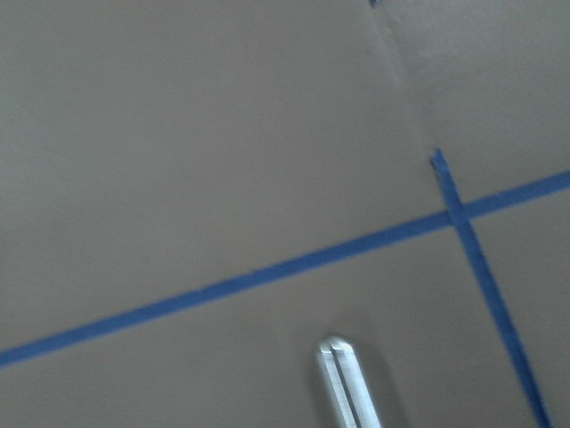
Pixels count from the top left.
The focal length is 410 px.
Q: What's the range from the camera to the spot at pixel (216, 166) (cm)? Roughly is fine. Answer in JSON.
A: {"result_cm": 24}
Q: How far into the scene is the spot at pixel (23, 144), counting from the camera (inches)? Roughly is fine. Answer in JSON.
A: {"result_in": 10}
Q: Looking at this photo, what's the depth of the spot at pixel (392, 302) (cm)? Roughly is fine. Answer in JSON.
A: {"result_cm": 22}
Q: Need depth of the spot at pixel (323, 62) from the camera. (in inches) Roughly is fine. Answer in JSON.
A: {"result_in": 10}
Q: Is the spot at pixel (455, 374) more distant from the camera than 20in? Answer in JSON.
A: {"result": false}
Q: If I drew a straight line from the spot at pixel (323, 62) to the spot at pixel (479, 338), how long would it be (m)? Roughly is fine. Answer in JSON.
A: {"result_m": 0.18}
